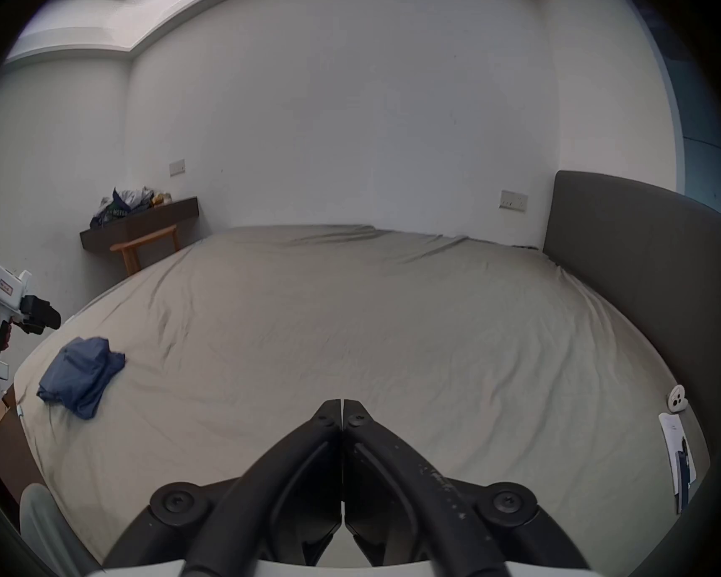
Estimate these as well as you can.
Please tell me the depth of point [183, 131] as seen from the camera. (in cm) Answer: 111.6
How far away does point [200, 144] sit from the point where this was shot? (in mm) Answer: 1162
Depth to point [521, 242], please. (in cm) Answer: 120.4
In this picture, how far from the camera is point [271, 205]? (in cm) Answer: 131.6
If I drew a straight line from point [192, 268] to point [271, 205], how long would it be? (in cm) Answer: 70.2
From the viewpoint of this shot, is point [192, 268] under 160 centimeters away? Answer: yes
